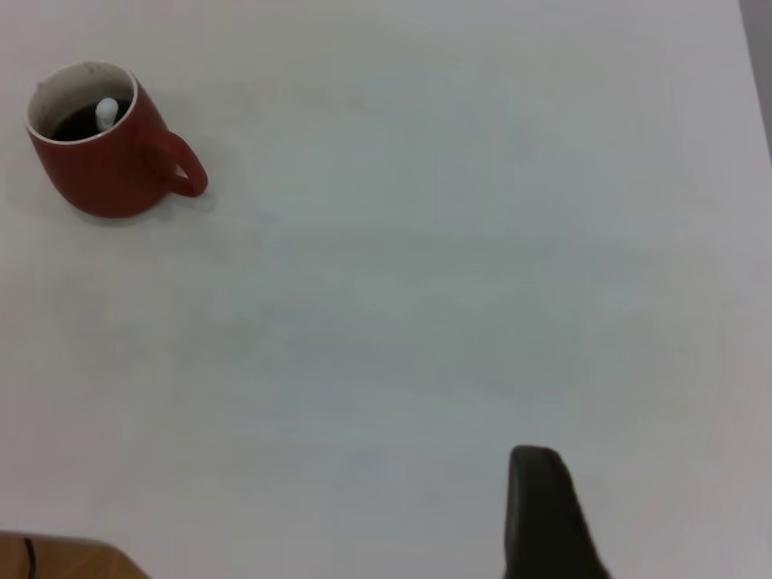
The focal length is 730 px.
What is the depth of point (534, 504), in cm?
10.6
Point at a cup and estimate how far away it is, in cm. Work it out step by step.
Location: (109, 152)
Edges: (57, 187), (157, 110)
Size in pixels = √((157 − 57)² + (187 − 110)²) = 126 px
True size ≈ 9.6 cm
Distance = focal length × true size ÷ size in pixels = 730 × 9.6 ÷ 126 = 55.6 cm
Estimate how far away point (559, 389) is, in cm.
50.5
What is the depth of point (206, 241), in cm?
56.7
